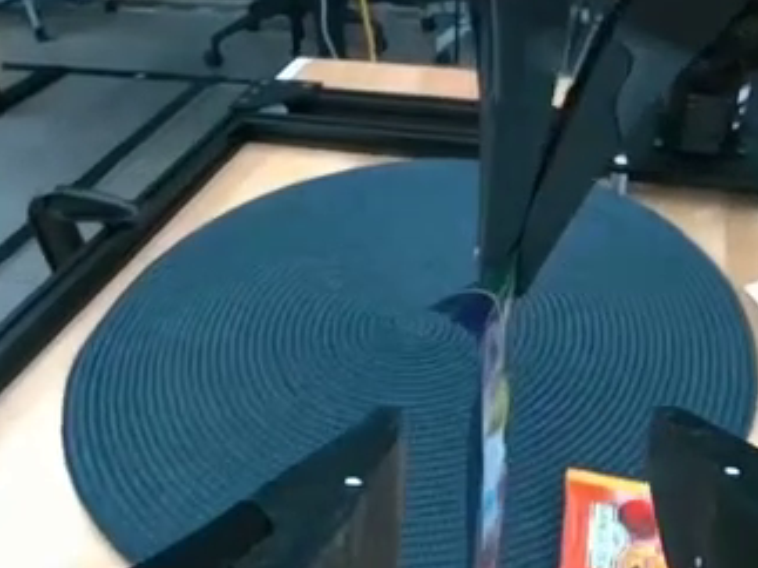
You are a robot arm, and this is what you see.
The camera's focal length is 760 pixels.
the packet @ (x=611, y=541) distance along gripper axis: 17.6 cm
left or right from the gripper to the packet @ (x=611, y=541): Right
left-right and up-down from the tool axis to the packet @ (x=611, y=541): Right 5.2 cm, down 14.8 cm
